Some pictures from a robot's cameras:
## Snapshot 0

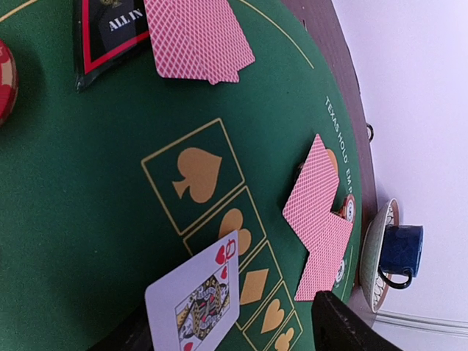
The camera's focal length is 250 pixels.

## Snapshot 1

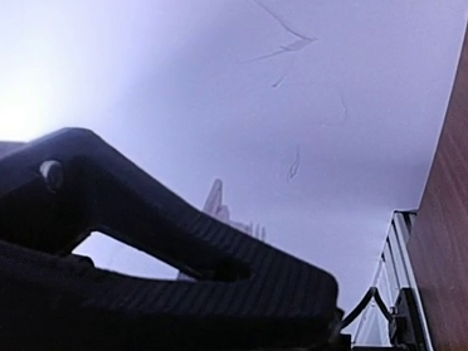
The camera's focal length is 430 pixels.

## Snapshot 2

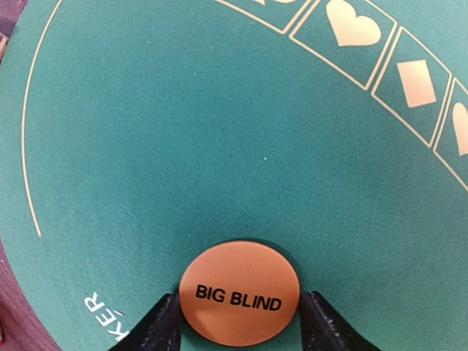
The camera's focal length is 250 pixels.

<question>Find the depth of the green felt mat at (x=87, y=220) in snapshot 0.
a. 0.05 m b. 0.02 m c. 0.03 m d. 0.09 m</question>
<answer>d.</answer>
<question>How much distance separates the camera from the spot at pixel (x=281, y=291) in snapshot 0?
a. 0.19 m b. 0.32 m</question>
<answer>a.</answer>
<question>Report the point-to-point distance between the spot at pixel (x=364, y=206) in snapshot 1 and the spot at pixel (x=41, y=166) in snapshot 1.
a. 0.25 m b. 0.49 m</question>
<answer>b.</answer>
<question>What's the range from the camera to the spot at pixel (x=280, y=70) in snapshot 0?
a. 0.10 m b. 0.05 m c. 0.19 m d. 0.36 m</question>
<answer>c.</answer>
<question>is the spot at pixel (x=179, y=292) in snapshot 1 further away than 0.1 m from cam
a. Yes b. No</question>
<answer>b.</answer>
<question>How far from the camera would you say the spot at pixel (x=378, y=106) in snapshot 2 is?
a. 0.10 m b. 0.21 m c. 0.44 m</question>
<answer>a.</answer>
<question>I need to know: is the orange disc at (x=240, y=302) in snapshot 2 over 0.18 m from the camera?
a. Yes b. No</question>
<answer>b.</answer>
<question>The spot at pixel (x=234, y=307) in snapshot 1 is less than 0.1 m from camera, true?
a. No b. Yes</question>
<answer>b.</answer>
